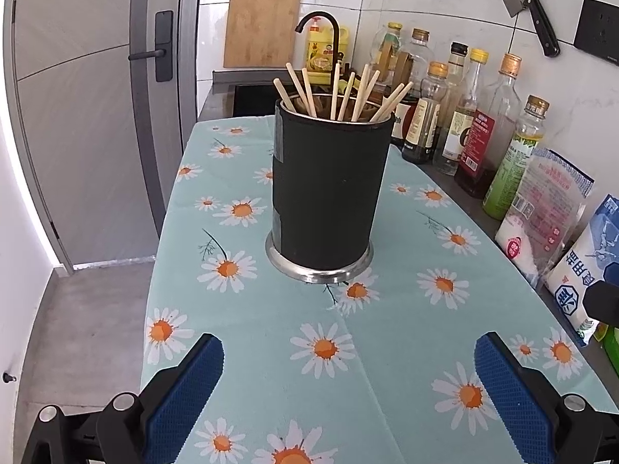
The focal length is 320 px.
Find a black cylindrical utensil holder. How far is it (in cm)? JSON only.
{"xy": [328, 166], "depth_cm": 24.3}
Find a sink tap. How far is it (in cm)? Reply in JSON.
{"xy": [322, 14], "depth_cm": 78.4}
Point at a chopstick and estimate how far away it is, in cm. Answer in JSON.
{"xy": [342, 108], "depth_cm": 29.5}
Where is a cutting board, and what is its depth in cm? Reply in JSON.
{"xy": [262, 12], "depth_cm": 84.1}
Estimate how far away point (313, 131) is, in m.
0.226
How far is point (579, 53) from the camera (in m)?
0.299
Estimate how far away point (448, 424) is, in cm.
21.5
